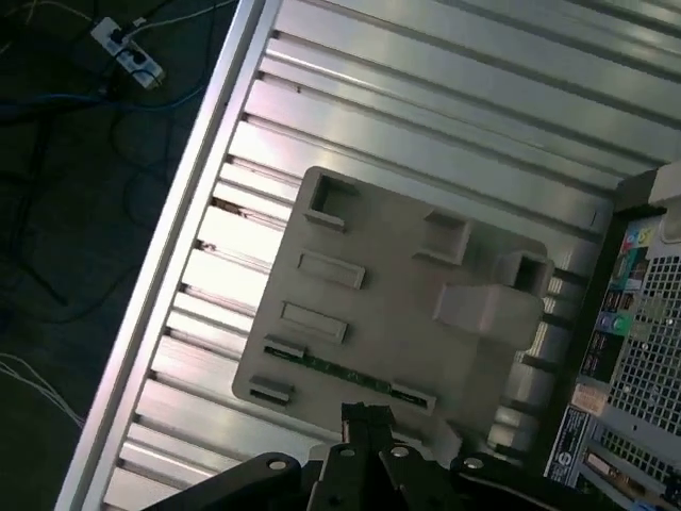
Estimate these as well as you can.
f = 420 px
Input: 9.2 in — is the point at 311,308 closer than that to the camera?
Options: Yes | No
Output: No
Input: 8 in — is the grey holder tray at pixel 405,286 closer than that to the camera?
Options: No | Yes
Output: No
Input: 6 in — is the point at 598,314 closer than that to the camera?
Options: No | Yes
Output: No
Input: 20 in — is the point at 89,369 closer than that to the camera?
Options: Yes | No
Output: No
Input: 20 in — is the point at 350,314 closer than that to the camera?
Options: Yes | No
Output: Yes
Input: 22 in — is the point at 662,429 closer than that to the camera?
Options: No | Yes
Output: Yes
